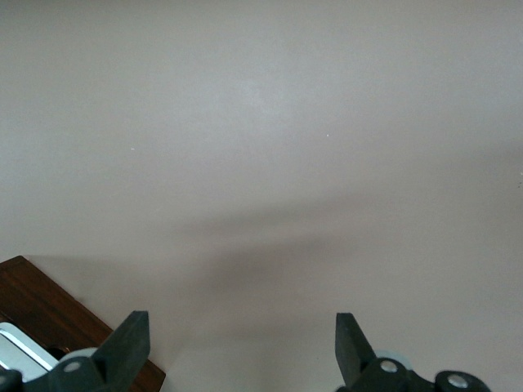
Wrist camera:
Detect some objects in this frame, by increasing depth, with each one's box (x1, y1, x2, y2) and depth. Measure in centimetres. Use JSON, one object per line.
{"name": "silver metal object", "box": [0, 323, 58, 382], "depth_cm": 43.2}
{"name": "dark brown wooden board", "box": [0, 256, 165, 392], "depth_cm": 51.7}

